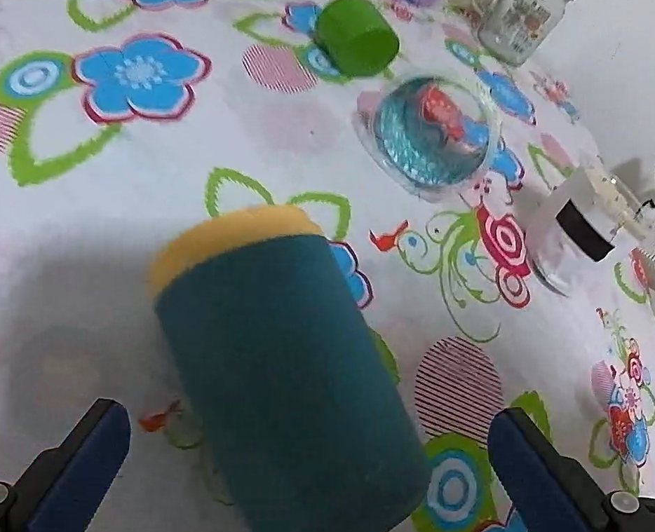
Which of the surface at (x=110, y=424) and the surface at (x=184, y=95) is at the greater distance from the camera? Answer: Between the surface at (x=110, y=424) and the surface at (x=184, y=95), the object deeper in the scene is the surface at (x=184, y=95).
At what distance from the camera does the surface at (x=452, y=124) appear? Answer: From the viewpoint of this photo, the surface at (x=452, y=124) is 240 mm away.
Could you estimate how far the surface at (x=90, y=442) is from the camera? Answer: Measured from the camera, the surface at (x=90, y=442) is 80 mm away.
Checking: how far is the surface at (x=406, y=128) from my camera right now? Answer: Relative to the camera, the surface at (x=406, y=128) sits at a depth of 263 mm.
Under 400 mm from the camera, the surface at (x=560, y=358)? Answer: Yes
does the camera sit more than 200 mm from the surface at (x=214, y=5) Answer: Yes
